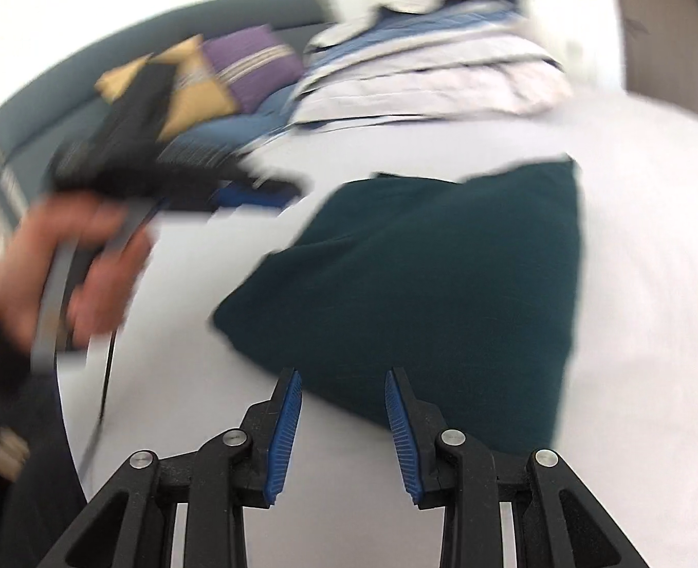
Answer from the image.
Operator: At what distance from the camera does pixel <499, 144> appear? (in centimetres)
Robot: Around 35.2 centimetres.
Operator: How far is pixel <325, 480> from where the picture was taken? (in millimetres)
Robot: Its depth is about 145 millimetres.
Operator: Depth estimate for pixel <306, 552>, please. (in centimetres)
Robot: Maybe 11.6 centimetres.
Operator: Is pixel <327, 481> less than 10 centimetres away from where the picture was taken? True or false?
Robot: false
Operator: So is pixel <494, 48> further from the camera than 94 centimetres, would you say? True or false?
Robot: false
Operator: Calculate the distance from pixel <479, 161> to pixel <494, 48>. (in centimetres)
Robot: The distance is about 33.1 centimetres.
